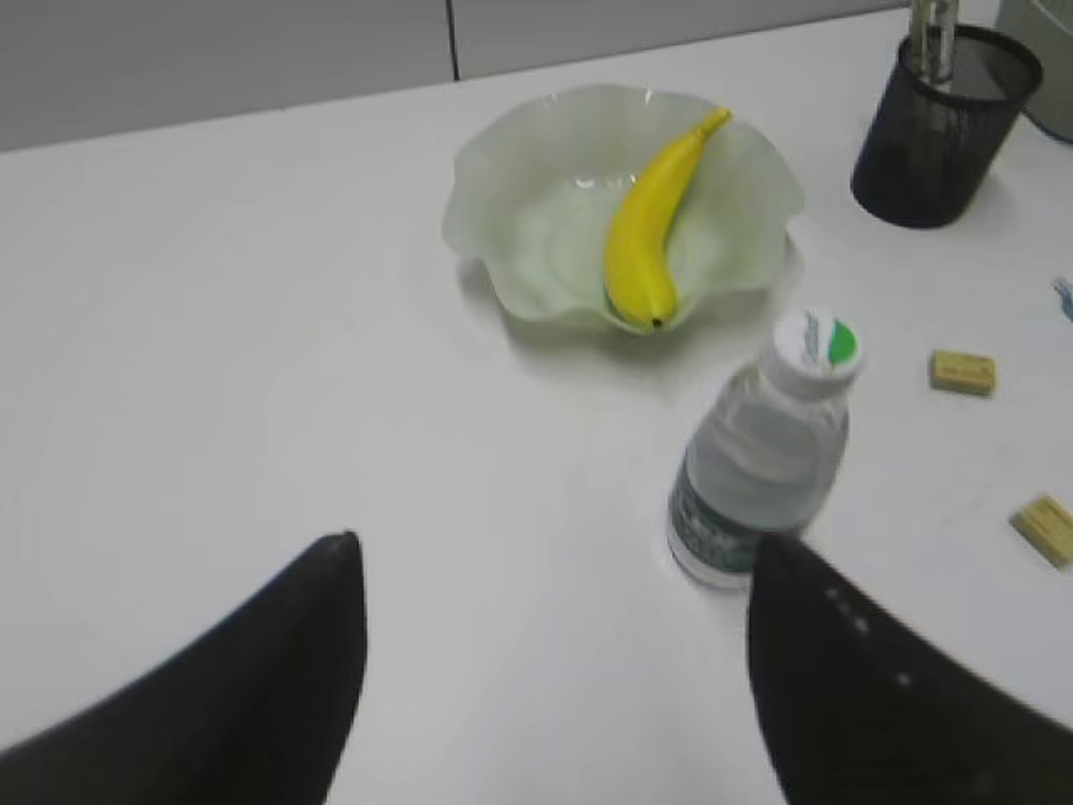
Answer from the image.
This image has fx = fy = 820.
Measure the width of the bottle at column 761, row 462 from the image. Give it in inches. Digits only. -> 2.1
